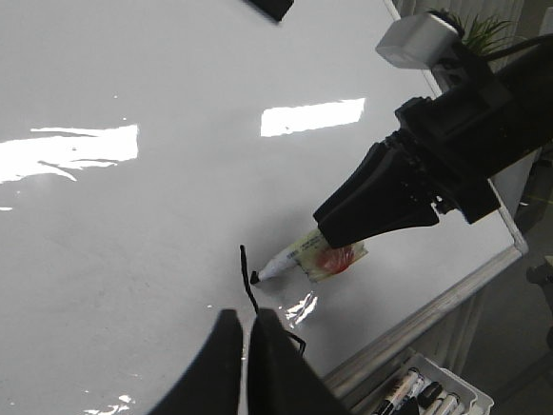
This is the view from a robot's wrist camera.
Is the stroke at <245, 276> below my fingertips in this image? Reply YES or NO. NO
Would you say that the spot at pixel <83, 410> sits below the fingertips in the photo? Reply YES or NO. YES
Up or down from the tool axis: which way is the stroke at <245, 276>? down
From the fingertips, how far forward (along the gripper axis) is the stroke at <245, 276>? 197 mm
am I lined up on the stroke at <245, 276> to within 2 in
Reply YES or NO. NO
